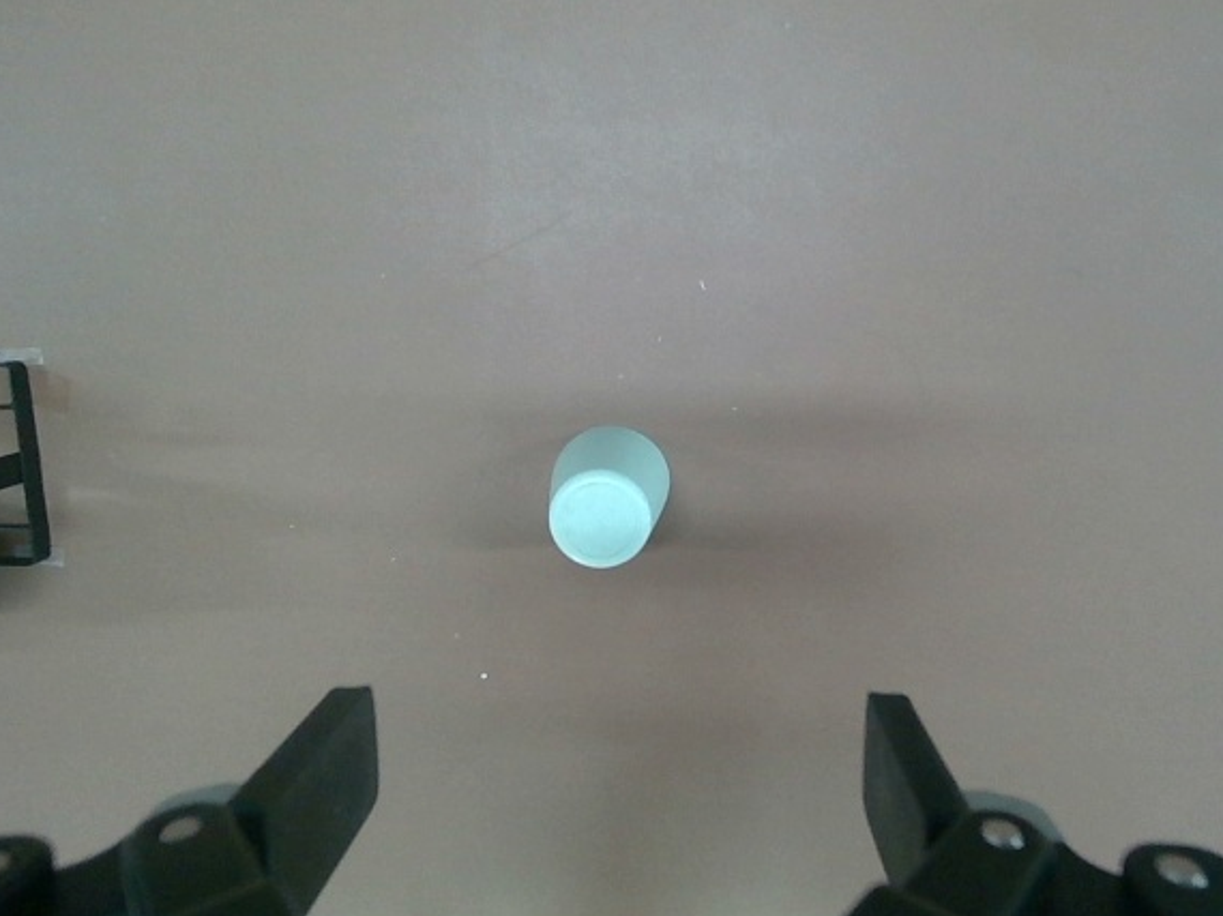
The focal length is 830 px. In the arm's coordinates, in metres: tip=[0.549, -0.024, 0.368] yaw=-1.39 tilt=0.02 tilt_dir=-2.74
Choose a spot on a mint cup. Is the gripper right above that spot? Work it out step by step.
Mint cup: pixel (608, 492)
Where the gripper would land: (657, 423)
Offset right in the image ≈ -0.026 m
Offset up in the image ≈ -0.024 m
Image right, in the arm's axes = (cos(yaw), sin(yaw)) = (cos(-1.39), sin(-1.39)) = (0.180, -0.984)
Image up, in the arm's axes = (-sin(yaw), cos(yaw)) = (0.984, 0.180)
Move = offset right * image right + offset up * image up = -0.026 * (0.180, -0.984) + (-0.024) * (0.984, 0.180) = (-0.028, 0.021) m
Goal = tip + move = (0.549, -0.024) + (-0.028, 0.021) = (0.521, -0.003) m
Distance to move = sqrt((-0.028)^2 + 0.021^2) = 0.035 m
Lined up (within 0.02 m)? 0.035 >= 0.02, so no
